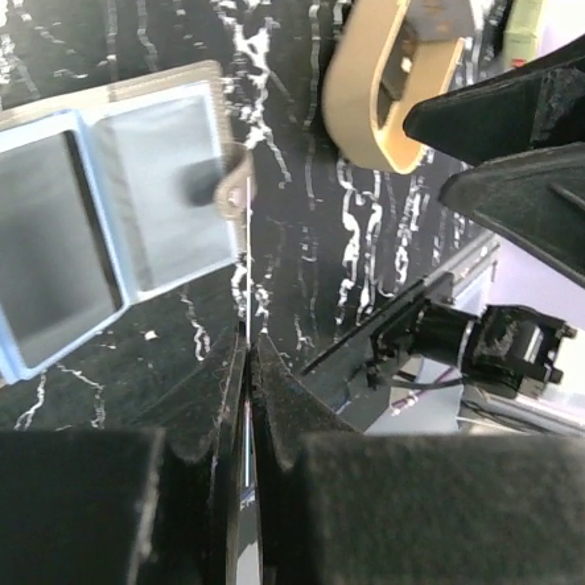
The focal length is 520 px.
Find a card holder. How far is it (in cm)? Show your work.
Pixel: (38, 218)
Endpoints: (29, 106), (106, 325)
Apparent size = √((106 - 29)² + (325 - 106)²) = 232 px
Physical size ≈ 9.8 cm
Depth = focal length × physical size / apparent size = 520 × 9.8 / 232 = 22.0 cm
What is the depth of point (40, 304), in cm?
20.9
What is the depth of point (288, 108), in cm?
33.1
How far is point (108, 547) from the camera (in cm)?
3.1
